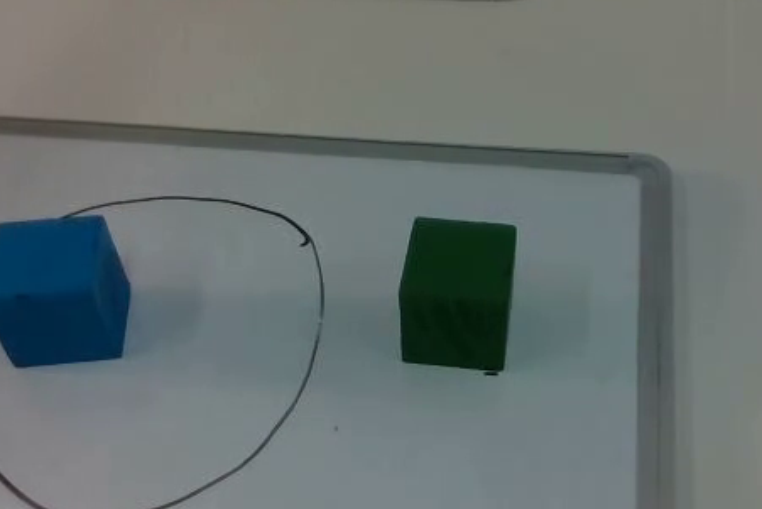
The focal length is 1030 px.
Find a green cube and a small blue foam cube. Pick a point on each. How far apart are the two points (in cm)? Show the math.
Green cube: at (457, 269), depth ≈ 45.7 cm
Small blue foam cube: at (51, 295), depth ≈ 45.5 cm
Offset in the image plane ≈ 17.8 cm
Depth offset = 45.7 − 45.5 = 0.2 cm
Distance = √(offset in the image plane² + depth offset²) = √(17.8² + 0.2²) = 17.8 cm
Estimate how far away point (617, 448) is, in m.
0.454
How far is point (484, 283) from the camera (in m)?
0.453
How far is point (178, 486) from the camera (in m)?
0.446
